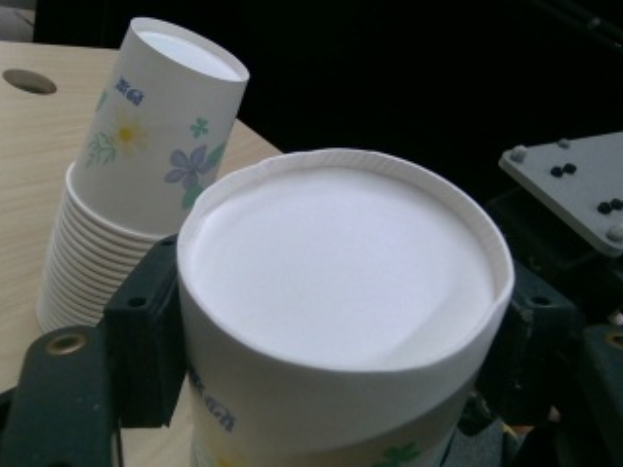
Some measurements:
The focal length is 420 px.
From the camera's point of view, is the spot at (183, 207) more than 10 cm away? Reply YES or NO. Answer: YES
Camera-to-spot at (357, 335) range? Give it in cm. Reply in plain English. Answer: I'd estimate 6.9 cm.
Is it the case that the spot at (176, 57) is closer to the camera than the spot at (528, 378)? Reply YES or NO. Answer: NO
Tell me which of the spot at (569, 154) and the spot at (442, 226) is more distant from the lens. Reply in plain English. Answer: I'd go with the spot at (569, 154).
The spot at (516, 376) is how far from the spot at (176, 57)? Give it in cm. Reply in plain English. Answer: Roughly 15.5 cm.
Say the depth of the spot at (516, 376). Give it in cm. Reply in plain English. Answer: 7.8 cm from the camera.
